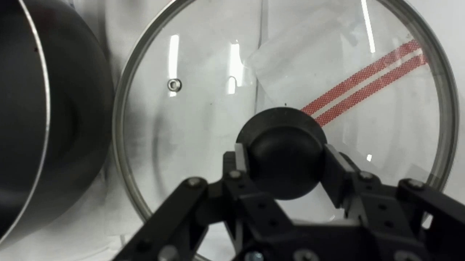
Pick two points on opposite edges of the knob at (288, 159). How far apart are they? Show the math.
Physical size ≈ 5.8 cm
Opposite edges: (269, 109), (303, 195)
Size in pixels = sqrt((303 - 269)^2 + (195 - 109)^2) = 92 px
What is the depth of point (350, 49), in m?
0.25
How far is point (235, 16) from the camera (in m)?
0.25
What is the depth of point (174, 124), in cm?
26.5
